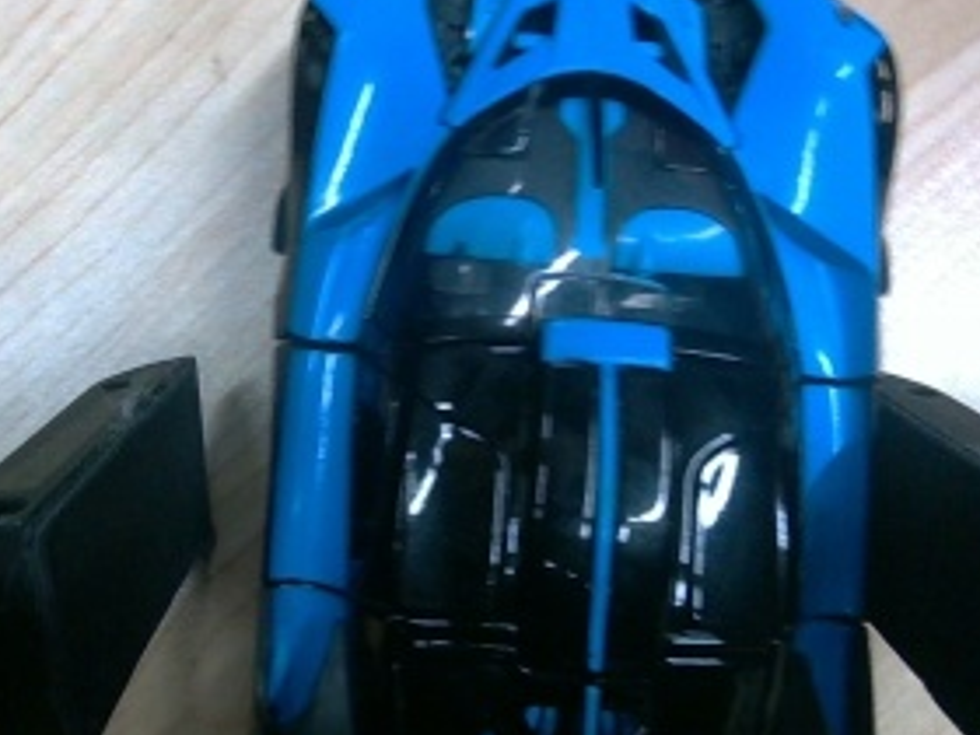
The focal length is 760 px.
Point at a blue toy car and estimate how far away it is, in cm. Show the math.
Position in the image: (579, 236)
Edge pixels: (280, 367), (871, 389)
Apparent size = sqrt((871 - 280)**2 + (389 - 367)**2) = 591 px
Real size ~ 5.6 cm
Depth = focal length * real size / apparent size = 760 * 5.6 / 591 = 7.2 cm
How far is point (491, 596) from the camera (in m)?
0.066
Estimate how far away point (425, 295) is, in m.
0.071
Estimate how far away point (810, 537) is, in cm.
7.1
